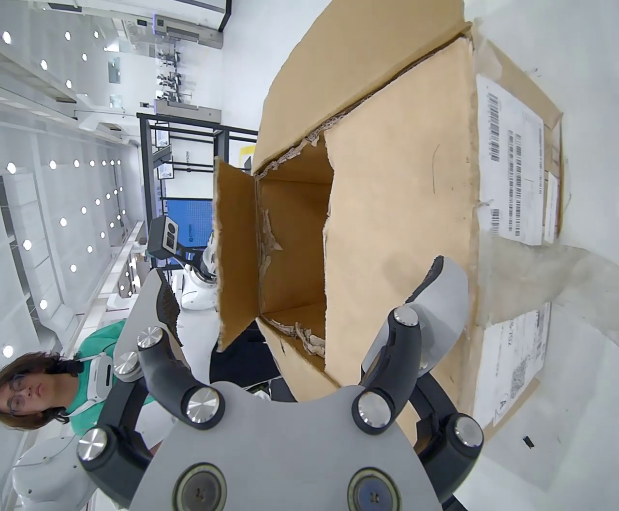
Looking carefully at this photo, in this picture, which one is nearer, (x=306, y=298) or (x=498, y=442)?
(x=498, y=442)

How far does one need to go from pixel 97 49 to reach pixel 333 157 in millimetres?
6241

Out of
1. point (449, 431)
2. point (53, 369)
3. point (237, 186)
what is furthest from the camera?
point (53, 369)

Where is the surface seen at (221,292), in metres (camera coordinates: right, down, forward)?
(-0.091, 0.054, 0.293)

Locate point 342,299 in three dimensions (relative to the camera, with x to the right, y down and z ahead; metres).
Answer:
(0.040, 0.043, 0.195)

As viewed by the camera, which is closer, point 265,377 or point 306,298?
point 306,298

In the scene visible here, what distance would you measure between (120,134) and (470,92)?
6.281 metres

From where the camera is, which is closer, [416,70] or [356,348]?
[416,70]

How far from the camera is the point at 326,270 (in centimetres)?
21.3

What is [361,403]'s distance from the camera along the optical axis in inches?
2.19

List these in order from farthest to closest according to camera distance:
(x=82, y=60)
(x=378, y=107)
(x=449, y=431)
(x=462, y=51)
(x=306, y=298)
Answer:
1. (x=82, y=60)
2. (x=306, y=298)
3. (x=378, y=107)
4. (x=462, y=51)
5. (x=449, y=431)

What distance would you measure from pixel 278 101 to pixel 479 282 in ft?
0.922

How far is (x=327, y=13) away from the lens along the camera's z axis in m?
0.183

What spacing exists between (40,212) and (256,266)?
5.349 meters

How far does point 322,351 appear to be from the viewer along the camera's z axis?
0.821 ft

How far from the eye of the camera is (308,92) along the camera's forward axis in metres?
0.214

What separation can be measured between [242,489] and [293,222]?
35.5 cm

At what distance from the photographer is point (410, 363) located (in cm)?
6.6

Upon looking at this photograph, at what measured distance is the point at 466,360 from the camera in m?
0.107

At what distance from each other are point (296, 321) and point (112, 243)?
20.013 ft

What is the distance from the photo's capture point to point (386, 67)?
0.430 feet

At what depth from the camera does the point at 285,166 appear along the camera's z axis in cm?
30.5

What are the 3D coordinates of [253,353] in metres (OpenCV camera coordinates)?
(-0.185, 0.475, 1.050)
